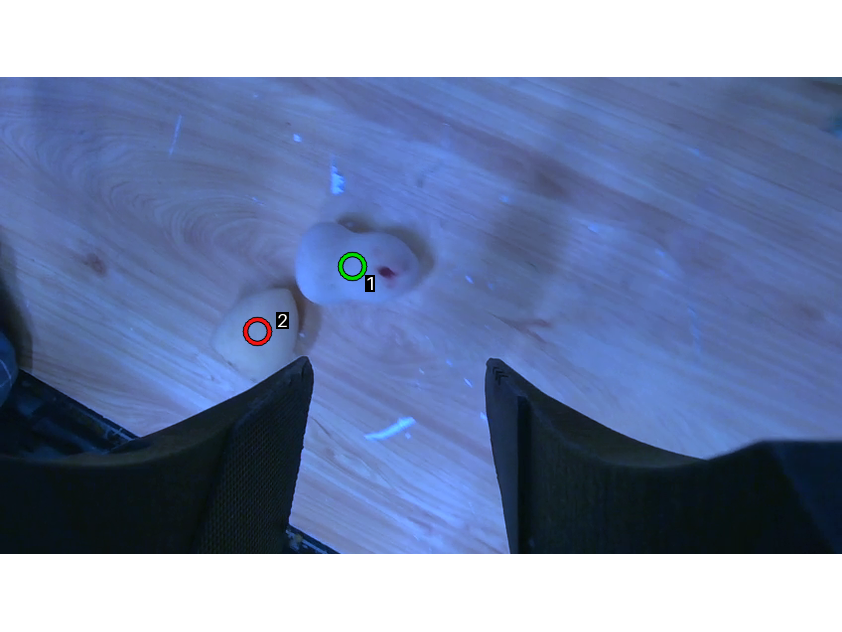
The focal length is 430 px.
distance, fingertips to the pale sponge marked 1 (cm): 5.6
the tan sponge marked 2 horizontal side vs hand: left
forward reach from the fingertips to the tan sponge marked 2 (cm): 4.5
